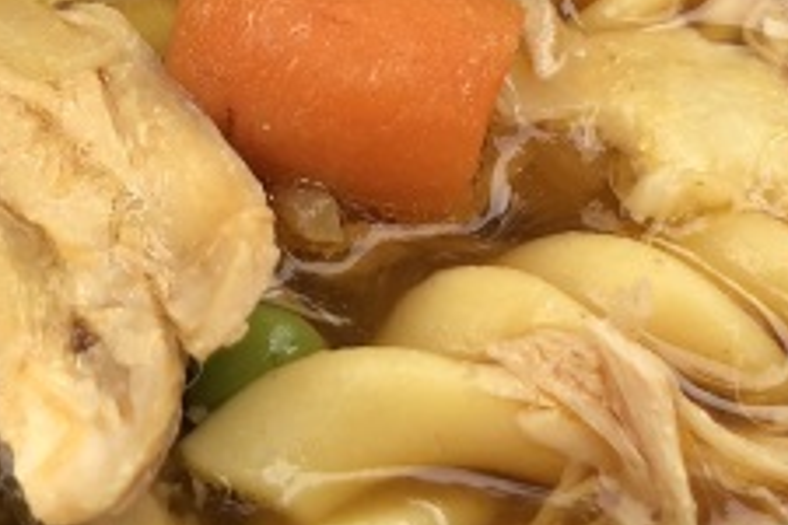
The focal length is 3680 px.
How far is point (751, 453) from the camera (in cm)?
20.7
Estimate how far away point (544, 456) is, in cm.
20.8
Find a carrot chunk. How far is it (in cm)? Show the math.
Pixel: (348, 68)
Edges: (180, 12), (492, 120)
Span in the image = sqrt((492 - 180)^2 + (120 - 12)^2) = 330 px
Real span ≈ 2.0 cm
Distance from the camera = focal length * real span / span in the image = 3680 * 2.0 / 330 = 22.3 cm
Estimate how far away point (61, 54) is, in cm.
21.7
